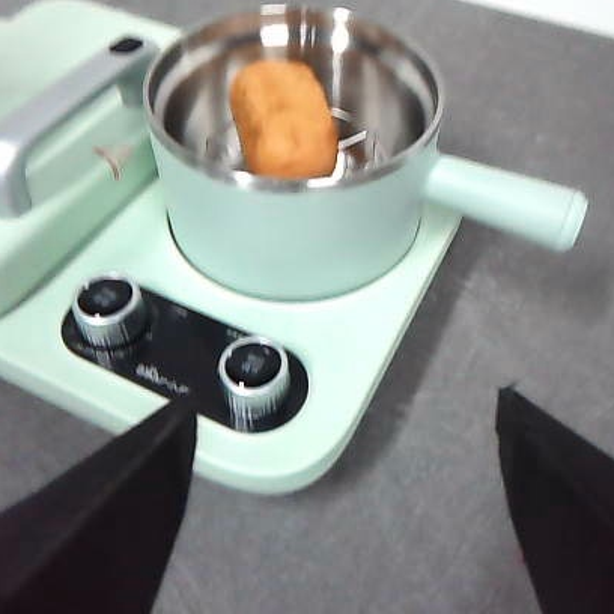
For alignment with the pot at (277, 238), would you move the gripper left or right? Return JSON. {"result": "left"}
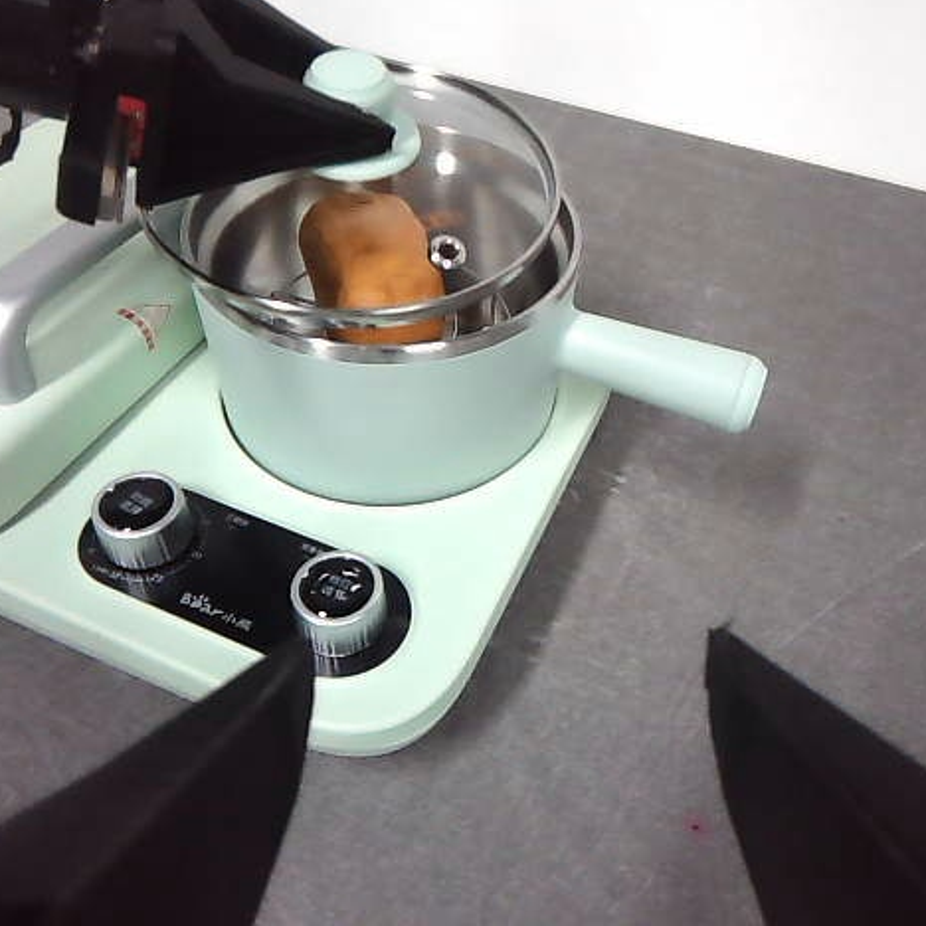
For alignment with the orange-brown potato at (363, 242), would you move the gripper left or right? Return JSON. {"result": "left"}
